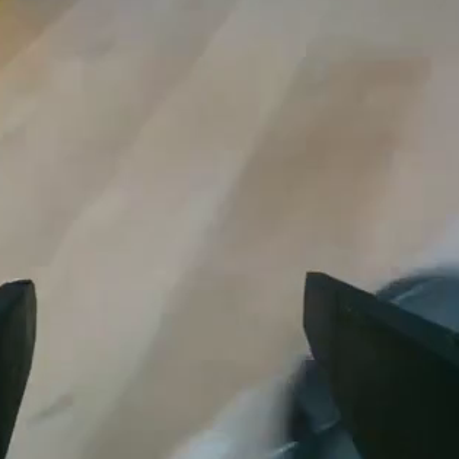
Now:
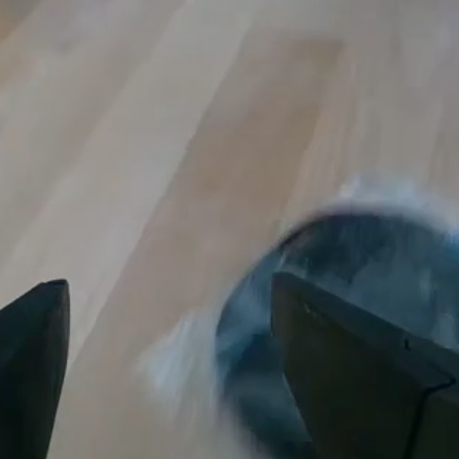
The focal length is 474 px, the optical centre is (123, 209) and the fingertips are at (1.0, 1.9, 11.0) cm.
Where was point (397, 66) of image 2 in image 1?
out of view
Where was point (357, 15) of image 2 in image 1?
[441, 29]
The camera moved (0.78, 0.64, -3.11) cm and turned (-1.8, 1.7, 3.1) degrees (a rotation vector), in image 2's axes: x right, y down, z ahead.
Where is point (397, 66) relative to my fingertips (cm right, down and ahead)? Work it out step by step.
Same point in image 1: out of view, so can't triangulate
Depth ≈ 21.4 cm
Right of the camera = (x - centre x) × depth / focal length = (397 - 123) × 21.4 / 474 = 12.4 cm
Down from the camera = (y - centre y) × depth / focal length = (66 - 209) × 21.4 / 474 = -6.5 cm
From the fingertips = (right, down, depth) - fingertips = (12.4, -6.5, 21.4) - (1.0, 1.9, 11.0) = (11.4, -8.4, 10.4) cm
Is that point where the fingertips would close? no
